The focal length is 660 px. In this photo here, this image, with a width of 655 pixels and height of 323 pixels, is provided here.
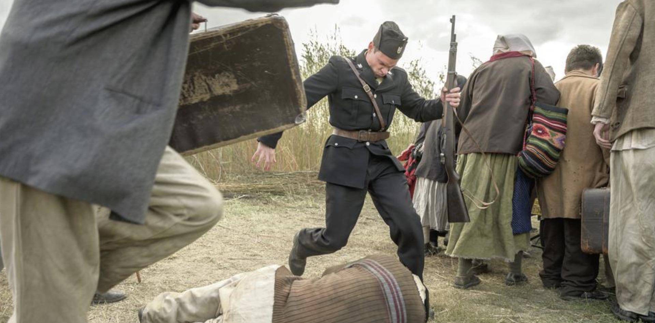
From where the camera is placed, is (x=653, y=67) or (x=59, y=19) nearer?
(x=59, y=19)

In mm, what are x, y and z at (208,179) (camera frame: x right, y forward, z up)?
(-1629, 9094, -246)

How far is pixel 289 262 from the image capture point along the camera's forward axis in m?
4.77

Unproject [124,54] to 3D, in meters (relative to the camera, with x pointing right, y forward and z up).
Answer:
(-0.60, 1.96, 0.32)

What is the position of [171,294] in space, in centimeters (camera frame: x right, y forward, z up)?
(-78, 333, -67)

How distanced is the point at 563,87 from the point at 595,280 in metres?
1.47

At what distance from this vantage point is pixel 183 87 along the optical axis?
9.35ft

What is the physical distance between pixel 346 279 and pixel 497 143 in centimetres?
245

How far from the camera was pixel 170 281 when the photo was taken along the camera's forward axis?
4.62 metres

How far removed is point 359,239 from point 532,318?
2757 millimetres

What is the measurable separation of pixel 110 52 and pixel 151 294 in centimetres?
265

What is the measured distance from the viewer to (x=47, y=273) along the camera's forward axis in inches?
81.4

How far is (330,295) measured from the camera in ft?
9.67

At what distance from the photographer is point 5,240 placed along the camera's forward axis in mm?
2119

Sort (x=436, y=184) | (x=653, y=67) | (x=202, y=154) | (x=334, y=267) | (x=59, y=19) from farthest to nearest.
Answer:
(x=202, y=154)
(x=436, y=184)
(x=653, y=67)
(x=334, y=267)
(x=59, y=19)

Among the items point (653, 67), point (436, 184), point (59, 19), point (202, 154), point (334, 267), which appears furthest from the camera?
point (202, 154)

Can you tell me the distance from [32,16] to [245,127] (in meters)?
1.05

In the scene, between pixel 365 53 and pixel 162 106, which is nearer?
pixel 162 106

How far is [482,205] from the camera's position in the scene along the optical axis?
5062 millimetres

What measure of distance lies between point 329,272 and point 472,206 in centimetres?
208

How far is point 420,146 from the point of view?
6461 mm

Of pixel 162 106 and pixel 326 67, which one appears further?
pixel 326 67

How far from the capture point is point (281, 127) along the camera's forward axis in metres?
2.84
